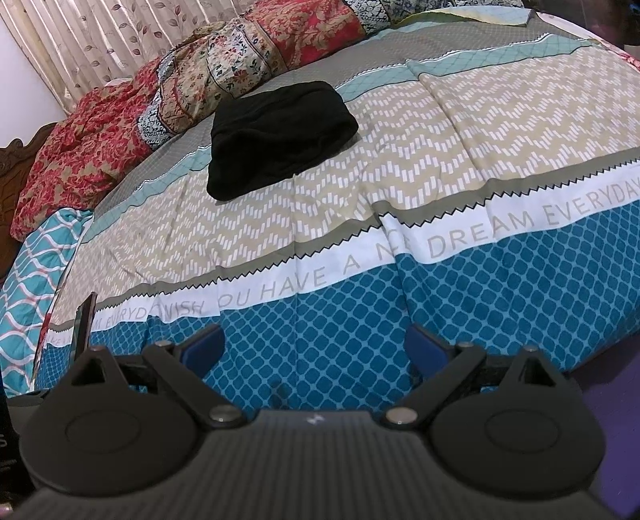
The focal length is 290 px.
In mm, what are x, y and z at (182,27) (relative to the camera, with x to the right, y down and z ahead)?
(-582, -1021, 938)

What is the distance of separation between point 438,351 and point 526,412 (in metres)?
0.051

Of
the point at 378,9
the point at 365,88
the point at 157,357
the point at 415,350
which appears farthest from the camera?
the point at 378,9

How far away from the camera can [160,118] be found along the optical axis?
66.5 centimetres

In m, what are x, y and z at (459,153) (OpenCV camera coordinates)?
(0.148, -0.105, 0.264)

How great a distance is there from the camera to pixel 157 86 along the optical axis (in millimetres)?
803

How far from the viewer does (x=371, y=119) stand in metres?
0.363

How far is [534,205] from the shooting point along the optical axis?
192 millimetres

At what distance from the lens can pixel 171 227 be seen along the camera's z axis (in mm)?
426

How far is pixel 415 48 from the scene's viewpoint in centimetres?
46.8

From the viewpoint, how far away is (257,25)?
0.583m

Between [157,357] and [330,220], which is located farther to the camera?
[330,220]

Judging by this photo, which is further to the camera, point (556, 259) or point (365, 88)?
point (365, 88)

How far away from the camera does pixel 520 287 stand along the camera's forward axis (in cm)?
16.8

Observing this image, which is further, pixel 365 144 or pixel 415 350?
pixel 365 144

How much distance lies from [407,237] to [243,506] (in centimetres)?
22.4

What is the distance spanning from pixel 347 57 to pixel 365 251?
0.543m

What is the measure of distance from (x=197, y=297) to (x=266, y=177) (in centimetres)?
17.9

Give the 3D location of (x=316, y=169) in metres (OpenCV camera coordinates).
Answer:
(0.004, -0.108, 0.360)

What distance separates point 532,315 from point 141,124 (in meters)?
0.908

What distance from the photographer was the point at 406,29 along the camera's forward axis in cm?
54.5

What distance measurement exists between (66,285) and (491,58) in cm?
102.6

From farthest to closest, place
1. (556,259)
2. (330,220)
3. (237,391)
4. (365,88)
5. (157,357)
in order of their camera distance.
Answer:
(365,88) → (330,220) → (237,391) → (556,259) → (157,357)
